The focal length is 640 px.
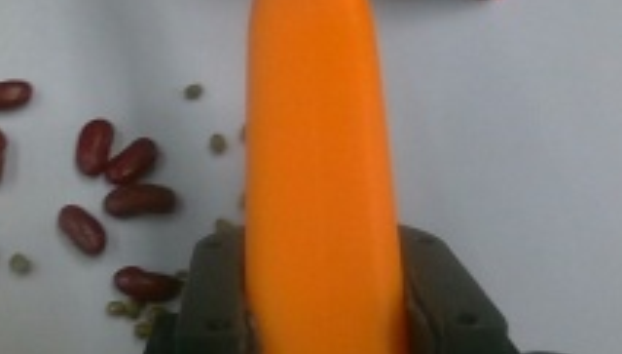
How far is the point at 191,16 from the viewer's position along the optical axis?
19.6 cm

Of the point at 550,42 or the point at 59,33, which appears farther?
the point at 550,42

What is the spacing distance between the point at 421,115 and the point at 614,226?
0.066 m

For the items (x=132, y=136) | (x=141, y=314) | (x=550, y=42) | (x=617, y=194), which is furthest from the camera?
(x=550, y=42)

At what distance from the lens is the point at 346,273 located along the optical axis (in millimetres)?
81

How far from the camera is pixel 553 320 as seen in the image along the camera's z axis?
0.571 ft

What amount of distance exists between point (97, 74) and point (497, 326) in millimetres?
139

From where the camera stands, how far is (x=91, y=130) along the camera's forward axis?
0.537ft

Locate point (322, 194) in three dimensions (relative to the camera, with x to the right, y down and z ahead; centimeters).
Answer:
(0.1, 0.2, 8.4)

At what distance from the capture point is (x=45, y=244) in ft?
0.487

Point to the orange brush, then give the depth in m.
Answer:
(325, 255), 0.081 m

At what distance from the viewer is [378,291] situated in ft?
0.265

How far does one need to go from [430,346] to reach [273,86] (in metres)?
0.040

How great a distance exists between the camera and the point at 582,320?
176mm

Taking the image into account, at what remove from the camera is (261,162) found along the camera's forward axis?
86 mm

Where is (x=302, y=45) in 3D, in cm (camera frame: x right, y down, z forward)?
(-0.1, -1.8, 8.9)

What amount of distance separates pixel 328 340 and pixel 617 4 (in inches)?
8.58

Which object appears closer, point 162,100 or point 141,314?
point 141,314
